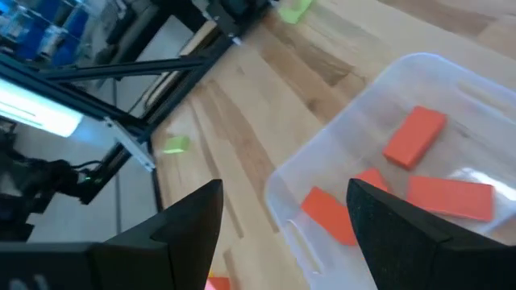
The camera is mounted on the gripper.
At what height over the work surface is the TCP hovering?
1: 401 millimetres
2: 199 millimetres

2

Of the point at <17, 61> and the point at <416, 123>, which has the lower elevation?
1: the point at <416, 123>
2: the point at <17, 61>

1

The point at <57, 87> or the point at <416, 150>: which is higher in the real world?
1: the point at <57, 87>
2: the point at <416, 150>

1

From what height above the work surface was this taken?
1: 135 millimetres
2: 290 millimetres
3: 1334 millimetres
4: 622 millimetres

2

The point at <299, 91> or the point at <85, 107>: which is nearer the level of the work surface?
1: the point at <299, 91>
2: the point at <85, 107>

1

